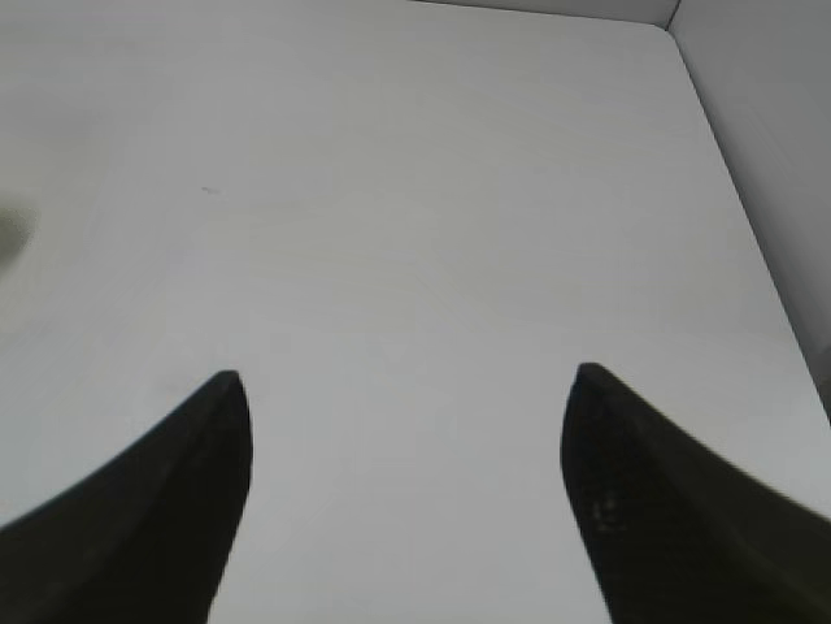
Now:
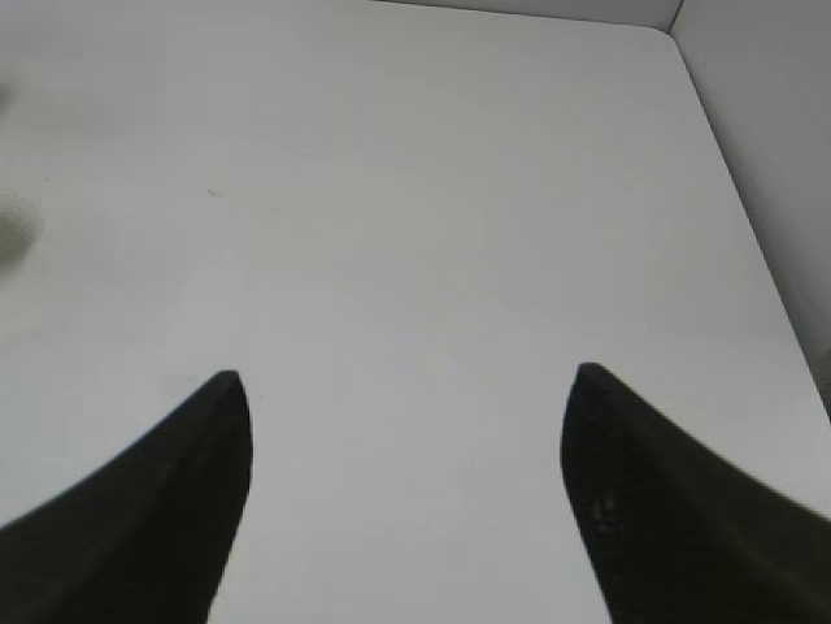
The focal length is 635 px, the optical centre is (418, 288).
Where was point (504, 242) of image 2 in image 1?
[504, 241]
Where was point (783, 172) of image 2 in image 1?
[783, 172]
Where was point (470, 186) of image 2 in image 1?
[470, 184]
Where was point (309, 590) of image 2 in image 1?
[308, 591]
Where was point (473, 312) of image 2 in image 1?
[473, 311]
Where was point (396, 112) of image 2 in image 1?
[396, 109]
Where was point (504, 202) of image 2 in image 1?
[504, 200]
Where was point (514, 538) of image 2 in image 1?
[514, 539]
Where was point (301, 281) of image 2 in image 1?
[300, 279]
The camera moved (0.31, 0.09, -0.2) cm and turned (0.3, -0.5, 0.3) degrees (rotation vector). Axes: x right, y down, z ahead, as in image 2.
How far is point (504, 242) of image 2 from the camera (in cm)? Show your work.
In image 1: (504, 241)
Lens distortion: small
Without the rotation = (504, 241) rotated by (-0.3, 0.5, -0.3) degrees = (509, 244)
Disparity in x = 509 - 504 = 5 px, too small to triangulate
Estimated depth ≈ 43.9 cm
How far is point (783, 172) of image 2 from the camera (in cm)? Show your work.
In image 1: (783, 172)
Lens distortion: small
Without the rotation = (783, 172) rotated by (-0.3, 0.5, -0.3) degrees = (789, 173)
Disparity in x = 789 - 783 = 6 px, too small to triangulate
Estimated depth ≈ 45.5 cm
